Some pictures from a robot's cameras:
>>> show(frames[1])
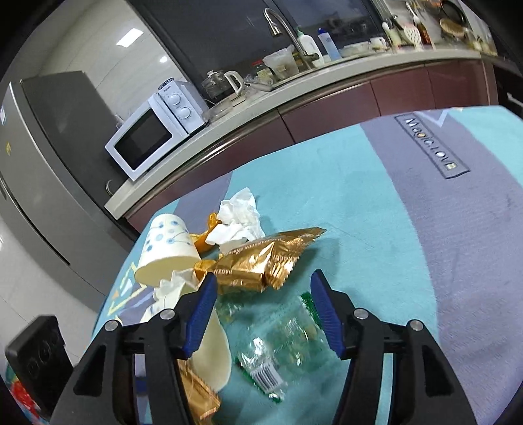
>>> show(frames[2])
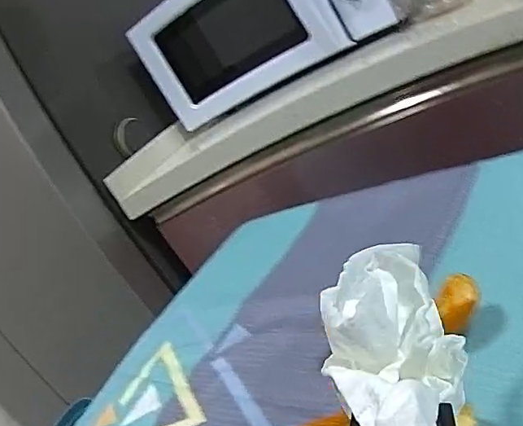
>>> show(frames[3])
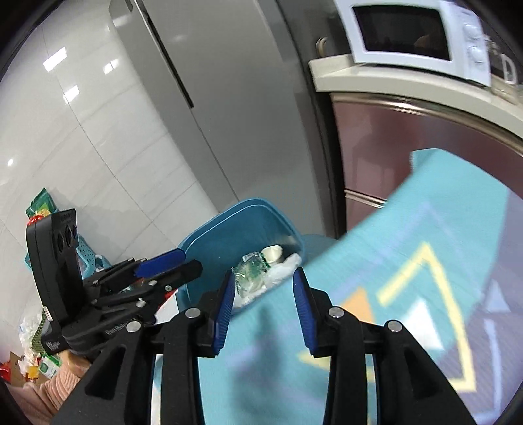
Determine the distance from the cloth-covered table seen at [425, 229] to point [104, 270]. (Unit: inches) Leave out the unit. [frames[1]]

45.1

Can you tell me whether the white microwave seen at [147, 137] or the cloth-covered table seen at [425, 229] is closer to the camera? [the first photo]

cloth-covered table

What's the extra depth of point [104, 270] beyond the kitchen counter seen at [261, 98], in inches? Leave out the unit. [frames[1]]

9.0

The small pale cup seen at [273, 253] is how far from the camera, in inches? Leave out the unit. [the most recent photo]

14.1

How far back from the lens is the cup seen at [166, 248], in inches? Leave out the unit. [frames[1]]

7.9

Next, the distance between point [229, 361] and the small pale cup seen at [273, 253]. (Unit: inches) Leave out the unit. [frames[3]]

9.4

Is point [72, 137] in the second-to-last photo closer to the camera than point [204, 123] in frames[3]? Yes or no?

no

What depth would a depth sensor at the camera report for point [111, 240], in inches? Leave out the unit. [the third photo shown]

39.3

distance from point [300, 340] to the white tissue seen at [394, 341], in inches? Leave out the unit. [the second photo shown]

7.9

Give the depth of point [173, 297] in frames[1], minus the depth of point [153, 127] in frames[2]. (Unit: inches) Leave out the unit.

-32.4

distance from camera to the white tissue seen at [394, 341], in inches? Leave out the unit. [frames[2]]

4.4

